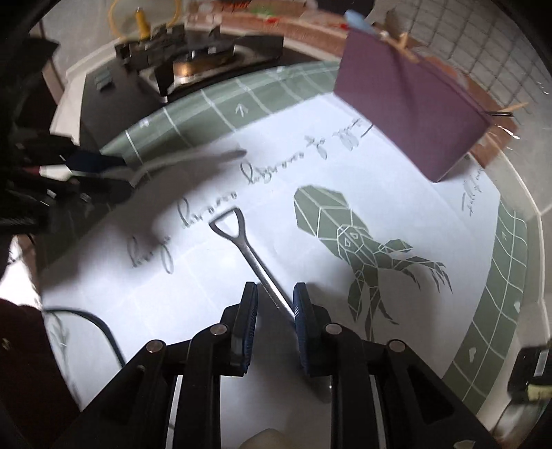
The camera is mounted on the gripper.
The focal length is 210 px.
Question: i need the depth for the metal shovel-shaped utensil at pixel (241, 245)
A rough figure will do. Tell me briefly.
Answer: About 6 inches.

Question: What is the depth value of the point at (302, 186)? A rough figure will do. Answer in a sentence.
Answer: I'd estimate 7 inches.

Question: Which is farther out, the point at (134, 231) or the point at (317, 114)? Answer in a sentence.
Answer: The more distant is the point at (317, 114).

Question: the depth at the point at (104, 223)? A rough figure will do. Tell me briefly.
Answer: Looks like 6 inches.

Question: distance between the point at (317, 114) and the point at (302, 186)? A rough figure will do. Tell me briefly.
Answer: Around 4 inches.

